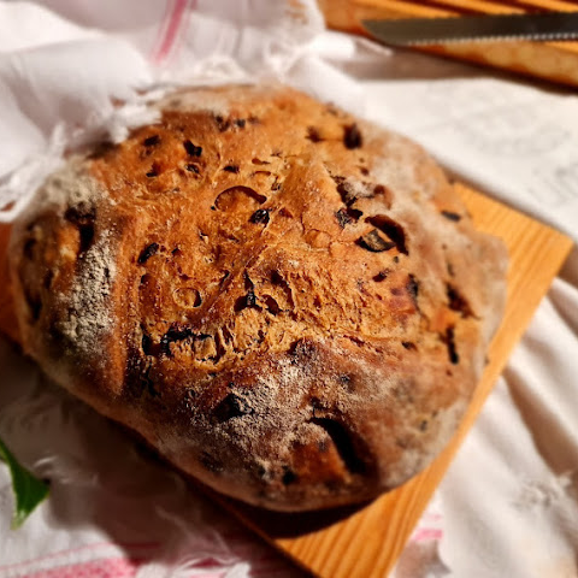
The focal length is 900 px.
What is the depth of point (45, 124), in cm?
46.3
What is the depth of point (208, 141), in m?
0.408
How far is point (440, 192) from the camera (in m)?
0.422
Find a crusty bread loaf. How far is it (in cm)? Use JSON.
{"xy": [264, 295], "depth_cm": 37.3}
